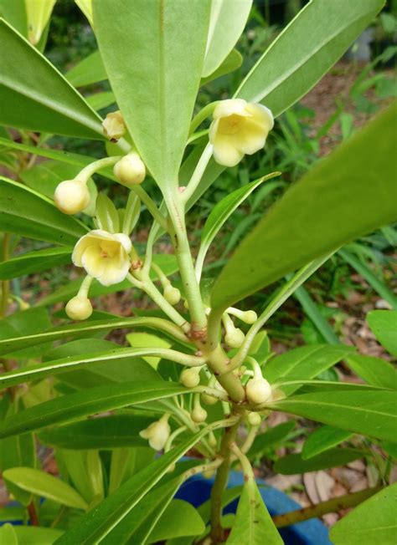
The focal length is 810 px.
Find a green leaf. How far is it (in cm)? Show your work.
Position in the image: (98, 433)
Edges: (38, 439), (152, 420)
Apparent size = √((152 - 38)² + (439 - 420)²) = 116 px
Actual size ≈ 9.0 cm
Depth = focal length · actual size / apparent size = 810 · 9.0 / 116 = 62.8 cm
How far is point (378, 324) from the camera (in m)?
0.555
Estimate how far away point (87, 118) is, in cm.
46.8
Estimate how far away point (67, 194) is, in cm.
45.7
